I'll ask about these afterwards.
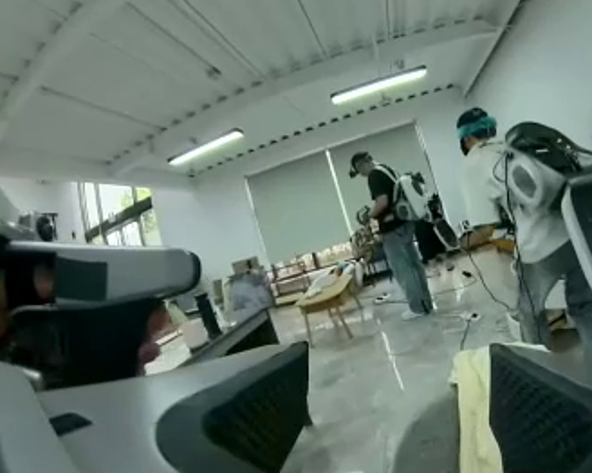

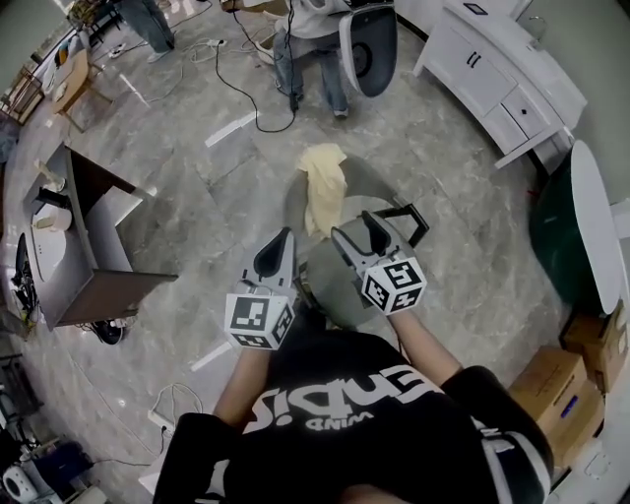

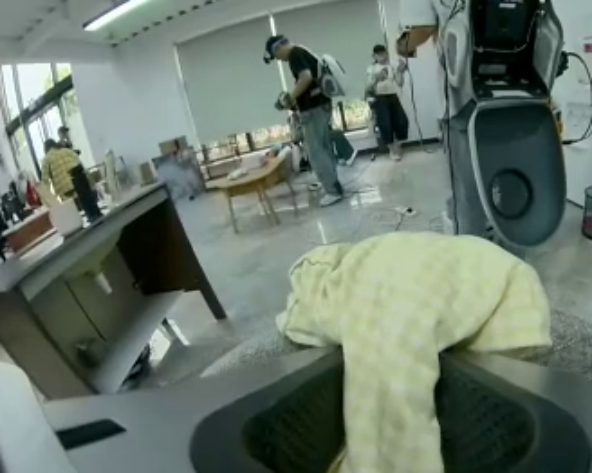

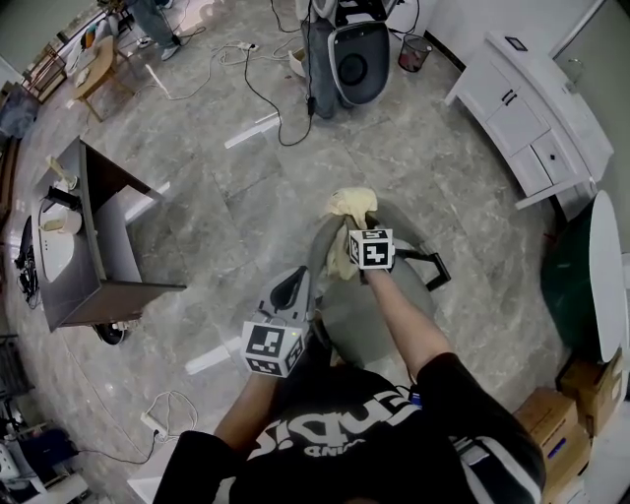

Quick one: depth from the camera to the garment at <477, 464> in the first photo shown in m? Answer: Roughly 0.21 meters.
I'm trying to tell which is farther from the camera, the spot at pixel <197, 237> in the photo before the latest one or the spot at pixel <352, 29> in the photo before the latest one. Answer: The spot at pixel <352, 29> in the photo before the latest one is the more distant one.
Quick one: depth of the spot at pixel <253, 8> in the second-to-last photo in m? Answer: It's 3.48 meters away.
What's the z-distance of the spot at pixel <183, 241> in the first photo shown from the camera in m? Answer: 5.45 meters from the camera.
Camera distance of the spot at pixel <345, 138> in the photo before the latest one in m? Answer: I'd say 3.66 meters.
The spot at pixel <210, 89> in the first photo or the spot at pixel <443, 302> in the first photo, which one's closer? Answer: It's the spot at pixel <443, 302> in the first photo.
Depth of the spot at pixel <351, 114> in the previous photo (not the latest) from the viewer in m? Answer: Roughly 3.96 meters from the viewpoint.
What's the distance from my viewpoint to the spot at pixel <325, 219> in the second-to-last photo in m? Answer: It's roughly 2.23 meters from the lens.
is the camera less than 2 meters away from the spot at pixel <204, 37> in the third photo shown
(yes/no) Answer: no
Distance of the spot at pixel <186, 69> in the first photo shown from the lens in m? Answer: I'd estimate 2.44 meters.
